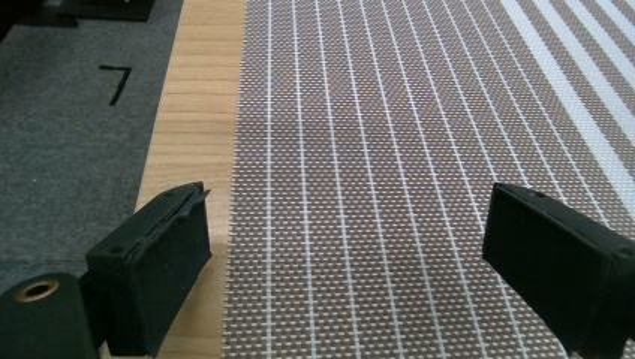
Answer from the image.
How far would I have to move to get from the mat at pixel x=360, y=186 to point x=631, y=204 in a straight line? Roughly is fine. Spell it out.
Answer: One hundred ten millimetres.
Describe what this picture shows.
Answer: A gripper's two dark fingers are held open over a brown and white striped woven mat on a light wooden table, with grey carpet visible beside it.
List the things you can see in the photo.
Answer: Two dark gripper fingers, a striped woven mat, a wooden tabletop, and a grey carpeted floor with black marks on it.
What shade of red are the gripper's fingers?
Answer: They aren't red; they're black.
